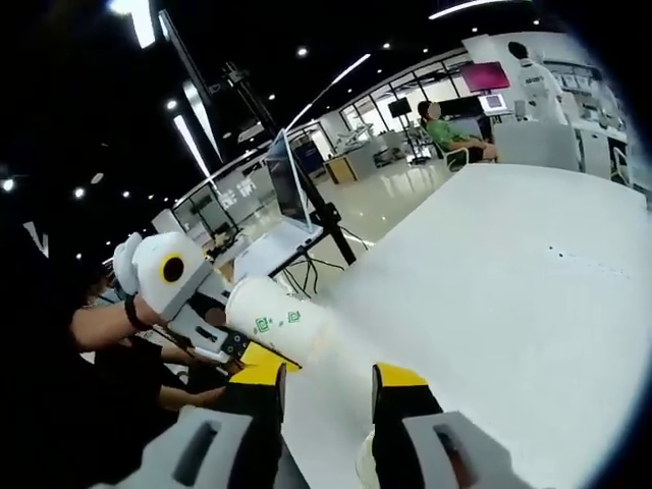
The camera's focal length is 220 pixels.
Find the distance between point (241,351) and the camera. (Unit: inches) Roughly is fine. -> 6 inches
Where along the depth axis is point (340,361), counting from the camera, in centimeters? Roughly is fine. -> 37 centimeters
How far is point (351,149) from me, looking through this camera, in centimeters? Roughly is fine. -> 462 centimeters
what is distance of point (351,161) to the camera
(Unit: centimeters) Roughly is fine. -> 450 centimeters
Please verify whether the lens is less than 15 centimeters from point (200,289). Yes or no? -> no
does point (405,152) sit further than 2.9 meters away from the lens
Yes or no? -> yes
